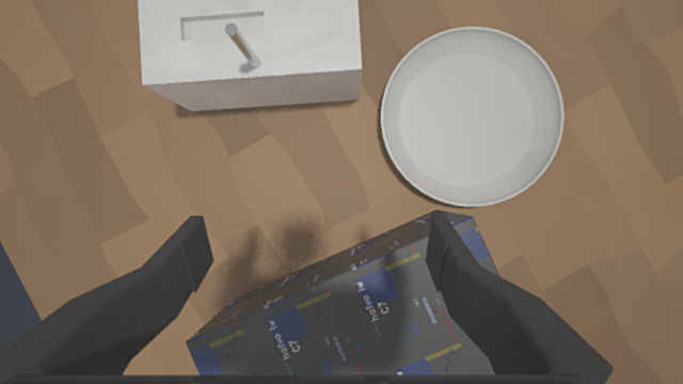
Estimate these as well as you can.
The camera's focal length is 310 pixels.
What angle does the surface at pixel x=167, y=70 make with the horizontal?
About 0 degrees.

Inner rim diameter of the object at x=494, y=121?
About 15 centimetres.

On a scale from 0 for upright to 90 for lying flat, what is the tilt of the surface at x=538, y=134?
About 60 degrees.

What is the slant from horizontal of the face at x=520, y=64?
About 34 degrees.

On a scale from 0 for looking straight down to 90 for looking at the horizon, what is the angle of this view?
About 2 degrees.

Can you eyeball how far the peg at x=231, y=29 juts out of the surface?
About 4 centimetres.

